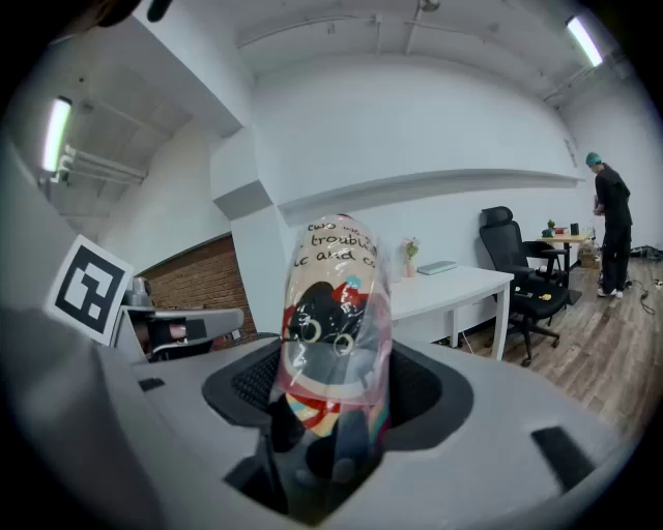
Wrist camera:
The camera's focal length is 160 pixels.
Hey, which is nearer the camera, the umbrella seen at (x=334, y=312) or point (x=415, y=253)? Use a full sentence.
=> Of the two, the umbrella seen at (x=334, y=312) and point (x=415, y=253), the one nearest the camera is the umbrella seen at (x=334, y=312).
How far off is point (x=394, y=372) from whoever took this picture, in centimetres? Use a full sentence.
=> Relative to the camera, point (x=394, y=372) sits at a depth of 7.9 cm.
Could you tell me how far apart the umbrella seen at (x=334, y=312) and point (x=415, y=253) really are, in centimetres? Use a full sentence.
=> In the real scene, the umbrella seen at (x=334, y=312) and point (x=415, y=253) are separated by 112.5 cm, point to point.
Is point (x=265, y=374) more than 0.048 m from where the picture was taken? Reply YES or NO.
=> YES
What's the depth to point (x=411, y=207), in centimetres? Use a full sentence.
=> The camera is separated from point (x=411, y=207) by 112.4 cm.
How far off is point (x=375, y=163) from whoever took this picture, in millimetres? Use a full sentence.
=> The range from the camera to point (x=375, y=163) is 983 mm.
